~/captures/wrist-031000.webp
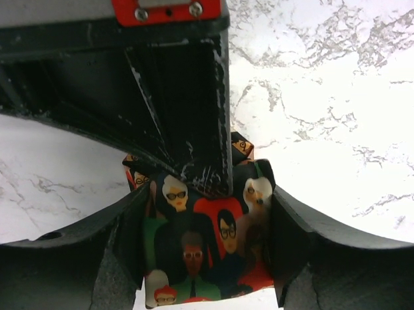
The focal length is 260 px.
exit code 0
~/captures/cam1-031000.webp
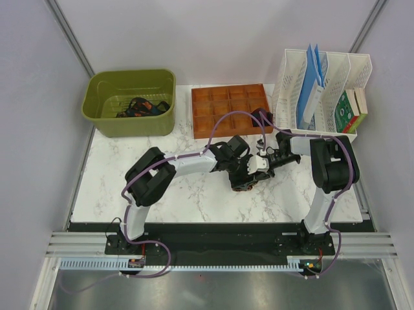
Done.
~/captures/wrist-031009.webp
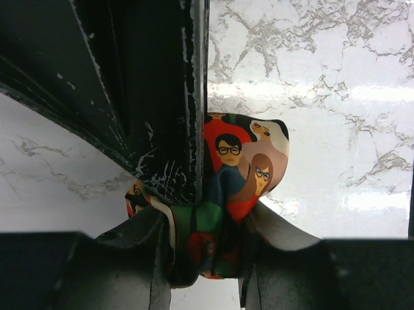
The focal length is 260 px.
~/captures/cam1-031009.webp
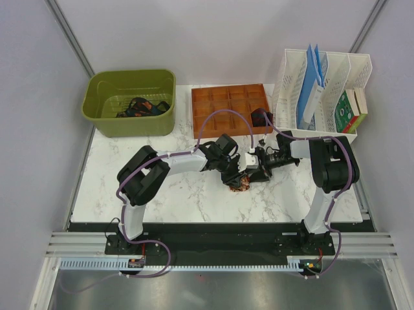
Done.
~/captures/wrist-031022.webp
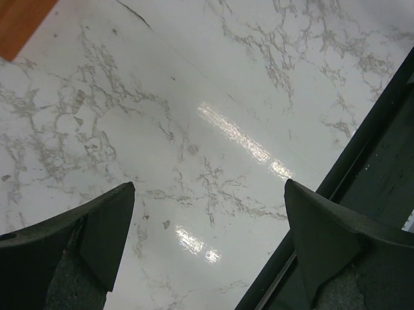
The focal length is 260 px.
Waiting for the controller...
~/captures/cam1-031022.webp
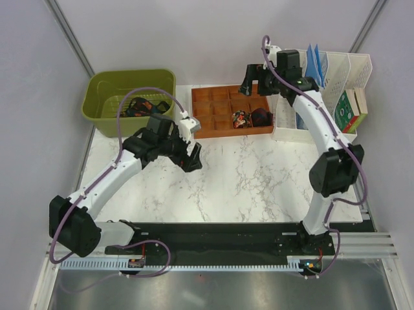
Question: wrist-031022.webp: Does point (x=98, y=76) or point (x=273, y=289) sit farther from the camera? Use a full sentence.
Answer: Of point (x=98, y=76) and point (x=273, y=289), the more remote from the camera is point (x=273, y=289).

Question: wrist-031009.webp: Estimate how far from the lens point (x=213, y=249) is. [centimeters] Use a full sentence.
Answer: Point (x=213, y=249) sits 9.9 cm from the camera.

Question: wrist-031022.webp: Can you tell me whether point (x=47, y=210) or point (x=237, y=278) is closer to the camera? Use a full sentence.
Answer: For point (x=47, y=210) versus point (x=237, y=278), closer to the camera is point (x=47, y=210).

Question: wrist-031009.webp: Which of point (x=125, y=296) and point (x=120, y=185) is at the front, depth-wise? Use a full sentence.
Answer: Of point (x=125, y=296) and point (x=120, y=185), the one in front from the camera's view is point (x=125, y=296).

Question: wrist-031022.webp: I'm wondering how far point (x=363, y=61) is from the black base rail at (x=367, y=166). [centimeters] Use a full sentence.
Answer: A straight line from the black base rail at (x=367, y=166) to point (x=363, y=61) would be 14.8 cm long.

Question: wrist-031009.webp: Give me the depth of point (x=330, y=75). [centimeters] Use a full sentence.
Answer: The picture puts point (x=330, y=75) at a depth of 16.8 cm.

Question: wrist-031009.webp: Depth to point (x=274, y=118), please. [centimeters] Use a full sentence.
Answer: The camera sees point (x=274, y=118) at a depth of 16.5 cm.

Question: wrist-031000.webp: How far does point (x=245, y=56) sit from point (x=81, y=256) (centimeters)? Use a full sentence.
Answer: Point (x=81, y=256) and point (x=245, y=56) are 13.4 cm apart.

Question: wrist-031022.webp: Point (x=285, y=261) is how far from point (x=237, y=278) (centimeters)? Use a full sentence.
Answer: As the crow flies, point (x=237, y=278) to point (x=285, y=261) is 7.0 cm.

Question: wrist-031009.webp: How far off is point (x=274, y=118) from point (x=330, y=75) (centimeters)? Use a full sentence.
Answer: The real-world distance between point (x=330, y=75) and point (x=274, y=118) is approximately 4.8 cm.

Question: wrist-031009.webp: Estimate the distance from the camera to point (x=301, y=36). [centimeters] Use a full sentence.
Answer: The estimated depth of point (x=301, y=36) from the camera is 16.3 cm.

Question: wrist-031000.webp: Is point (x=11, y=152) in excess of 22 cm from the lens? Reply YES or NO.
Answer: NO.

